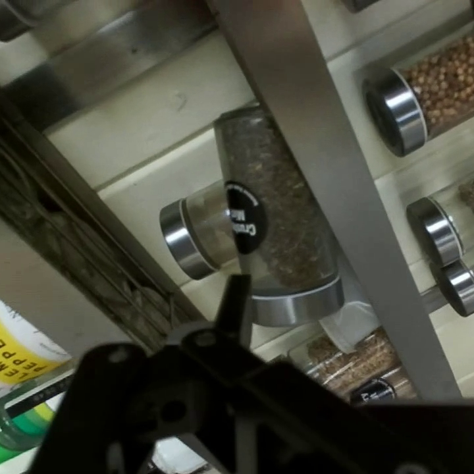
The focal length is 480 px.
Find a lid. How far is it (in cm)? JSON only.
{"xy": [394, 107], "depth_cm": 22.7}
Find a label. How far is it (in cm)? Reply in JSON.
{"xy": [247, 214], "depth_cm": 19.5}
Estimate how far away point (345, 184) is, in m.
0.194
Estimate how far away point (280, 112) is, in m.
0.169
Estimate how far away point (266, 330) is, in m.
0.347
